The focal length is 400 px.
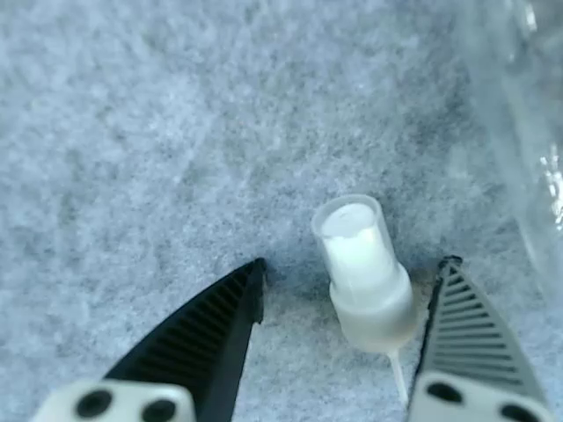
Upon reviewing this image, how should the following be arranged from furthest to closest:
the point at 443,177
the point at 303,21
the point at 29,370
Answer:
the point at 29,370 > the point at 443,177 > the point at 303,21

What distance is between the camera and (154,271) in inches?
5.23

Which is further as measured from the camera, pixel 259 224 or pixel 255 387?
pixel 255 387

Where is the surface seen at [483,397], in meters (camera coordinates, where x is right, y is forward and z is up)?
(0.034, 0.068, -0.032)

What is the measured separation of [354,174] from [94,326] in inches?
4.18

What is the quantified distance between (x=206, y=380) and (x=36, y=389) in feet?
0.37

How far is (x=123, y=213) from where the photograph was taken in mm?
121

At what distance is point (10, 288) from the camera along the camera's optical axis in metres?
0.13

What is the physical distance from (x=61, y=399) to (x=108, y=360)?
0.09 metres

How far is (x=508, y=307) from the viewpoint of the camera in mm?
150

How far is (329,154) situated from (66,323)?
0.11 meters

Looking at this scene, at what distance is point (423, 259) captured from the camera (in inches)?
5.40

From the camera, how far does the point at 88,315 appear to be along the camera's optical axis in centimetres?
14.0

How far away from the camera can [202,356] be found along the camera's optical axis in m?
0.09

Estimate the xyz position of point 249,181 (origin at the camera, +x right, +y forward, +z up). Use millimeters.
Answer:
(-10, 119, 9)

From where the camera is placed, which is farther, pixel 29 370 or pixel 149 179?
pixel 29 370

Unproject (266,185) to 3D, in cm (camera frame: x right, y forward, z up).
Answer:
(-0.5, 12.0, 0.8)

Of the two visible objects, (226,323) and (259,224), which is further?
(259,224)

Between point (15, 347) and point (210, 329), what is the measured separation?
9.5cm

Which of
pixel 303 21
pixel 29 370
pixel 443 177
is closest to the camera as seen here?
pixel 303 21

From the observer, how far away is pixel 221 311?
0.11 meters

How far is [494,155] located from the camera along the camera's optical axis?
0.394ft

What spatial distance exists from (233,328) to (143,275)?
4.7 centimetres
